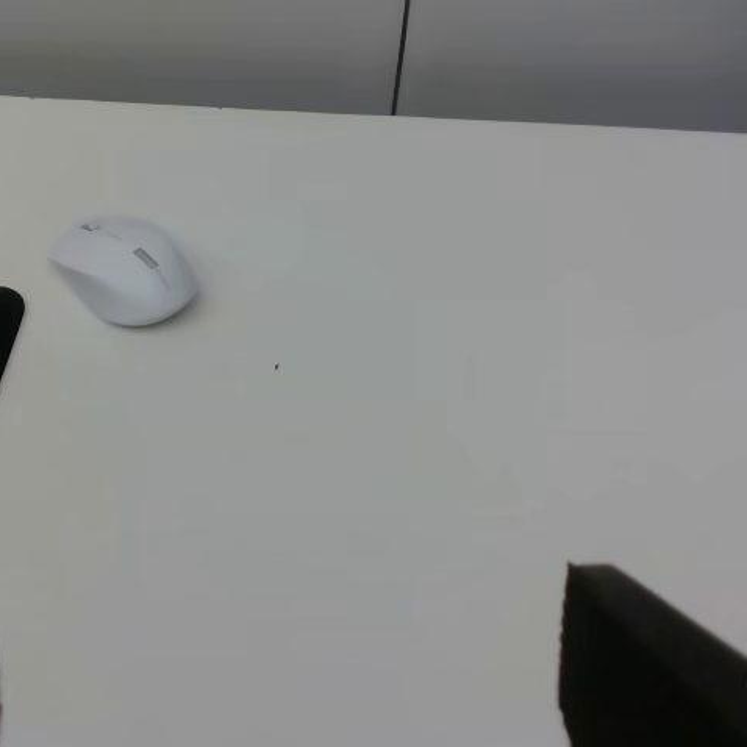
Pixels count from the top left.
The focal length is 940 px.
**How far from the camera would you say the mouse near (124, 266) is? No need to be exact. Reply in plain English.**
The distance between the lens and the mouse near (124, 266) is 51 centimeters.

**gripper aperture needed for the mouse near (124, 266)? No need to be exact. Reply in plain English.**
The mouse near (124, 266) measures 6 centimeters across.

